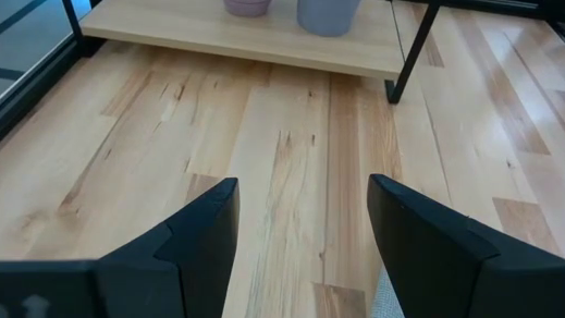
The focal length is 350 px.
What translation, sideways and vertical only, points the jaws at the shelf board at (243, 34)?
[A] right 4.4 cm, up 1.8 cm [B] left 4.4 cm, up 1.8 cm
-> B
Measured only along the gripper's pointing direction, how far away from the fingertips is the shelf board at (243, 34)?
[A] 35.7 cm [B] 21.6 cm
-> A
